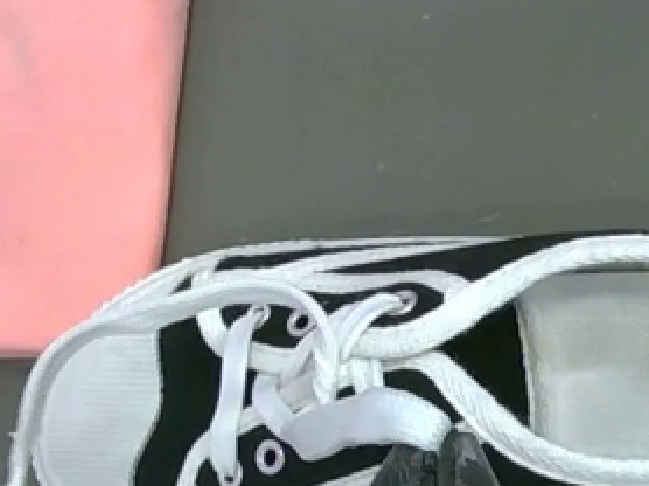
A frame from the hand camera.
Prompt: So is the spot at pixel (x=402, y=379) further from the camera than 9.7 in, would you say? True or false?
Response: false

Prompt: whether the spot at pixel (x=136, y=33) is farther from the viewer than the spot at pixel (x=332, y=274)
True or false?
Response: true

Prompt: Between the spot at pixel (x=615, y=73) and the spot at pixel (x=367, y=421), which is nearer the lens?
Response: the spot at pixel (x=367, y=421)

